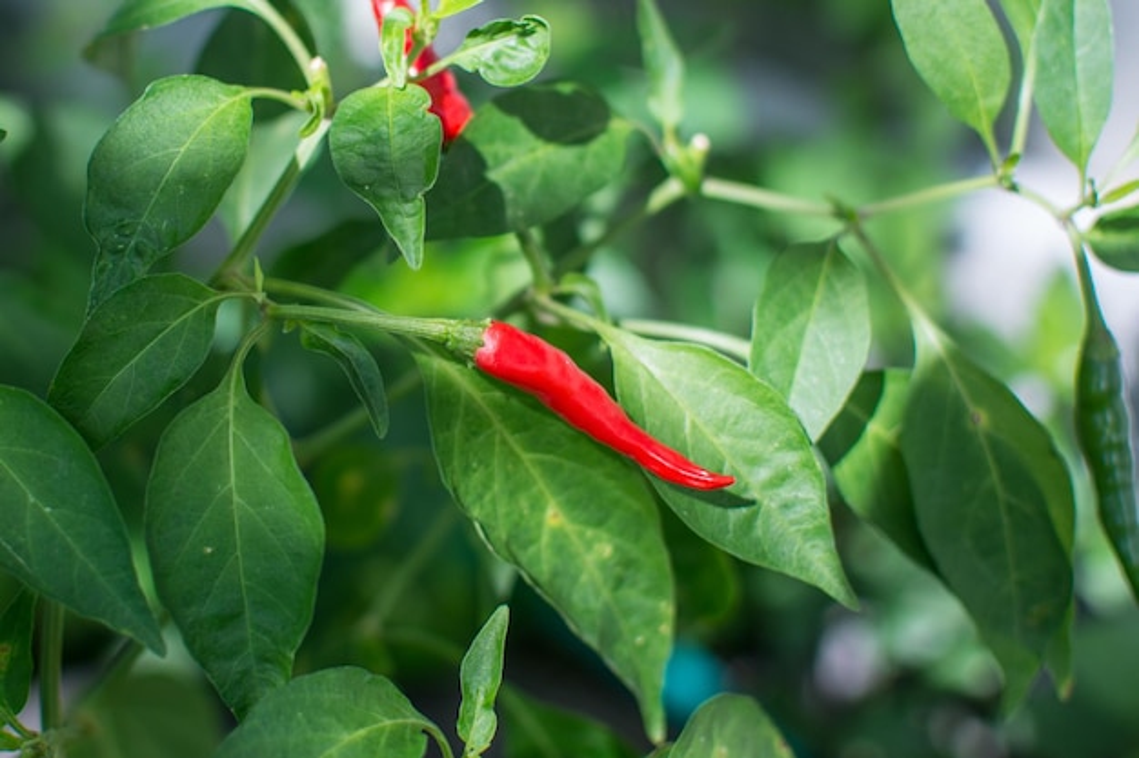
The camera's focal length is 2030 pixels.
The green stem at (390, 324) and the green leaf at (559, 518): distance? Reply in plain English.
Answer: About 4.2 centimetres apart.
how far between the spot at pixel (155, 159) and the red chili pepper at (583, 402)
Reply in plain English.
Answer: 7.8 centimetres
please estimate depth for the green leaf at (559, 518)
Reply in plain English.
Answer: About 32.7 centimetres.
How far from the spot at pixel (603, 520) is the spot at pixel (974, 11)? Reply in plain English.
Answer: I get 10.9 centimetres.
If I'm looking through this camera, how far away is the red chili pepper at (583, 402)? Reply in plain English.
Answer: Close to 32.8 centimetres.
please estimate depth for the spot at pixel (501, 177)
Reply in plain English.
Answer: It's 35.8 centimetres away.
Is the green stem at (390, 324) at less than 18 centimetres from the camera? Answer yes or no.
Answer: No
